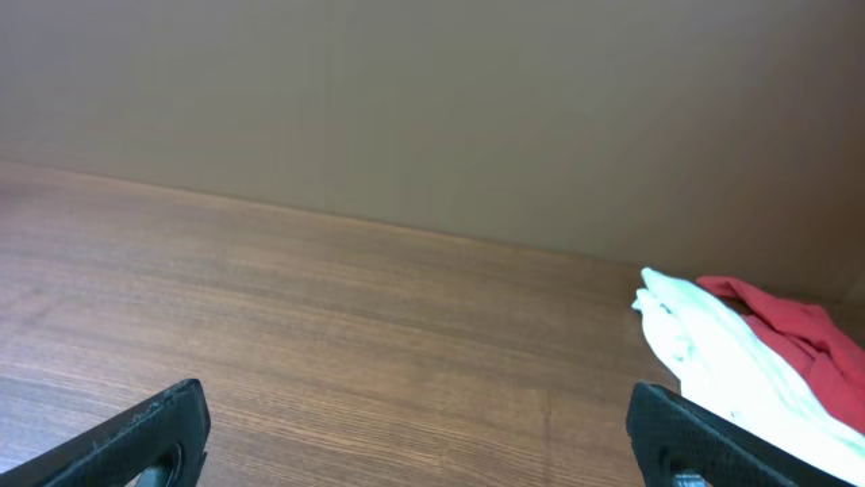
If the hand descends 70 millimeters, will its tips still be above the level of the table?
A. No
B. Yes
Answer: B
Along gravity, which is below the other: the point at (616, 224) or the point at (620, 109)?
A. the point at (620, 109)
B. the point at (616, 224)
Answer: B
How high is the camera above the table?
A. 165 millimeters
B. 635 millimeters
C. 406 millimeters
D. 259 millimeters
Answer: D
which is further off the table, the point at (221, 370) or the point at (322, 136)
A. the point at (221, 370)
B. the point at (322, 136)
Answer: B
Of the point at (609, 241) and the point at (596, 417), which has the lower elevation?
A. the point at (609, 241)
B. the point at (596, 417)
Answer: B
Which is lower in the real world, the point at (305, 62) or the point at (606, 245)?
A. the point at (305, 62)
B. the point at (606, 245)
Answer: B
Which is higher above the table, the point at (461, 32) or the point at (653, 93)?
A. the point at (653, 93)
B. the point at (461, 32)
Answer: B
